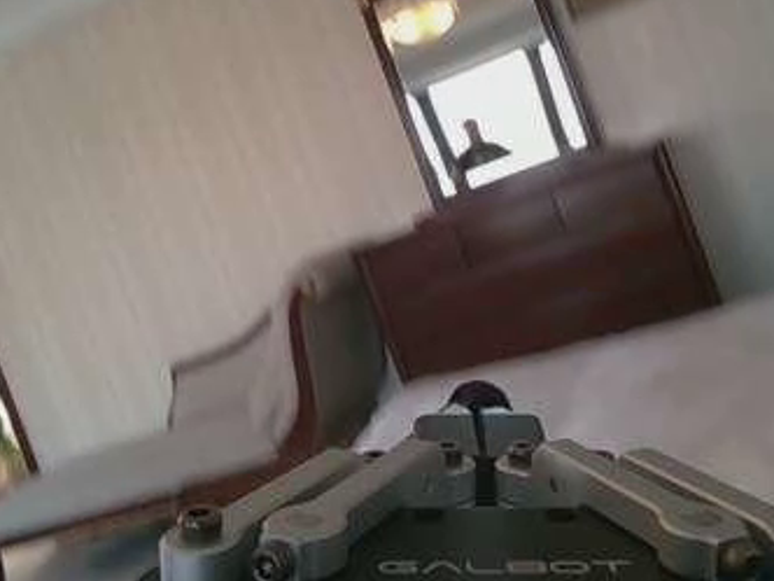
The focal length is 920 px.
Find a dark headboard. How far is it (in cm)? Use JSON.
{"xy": [581, 248], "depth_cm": 304.6}
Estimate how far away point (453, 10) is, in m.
3.497
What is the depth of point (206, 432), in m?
3.550
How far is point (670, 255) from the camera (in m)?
2.974
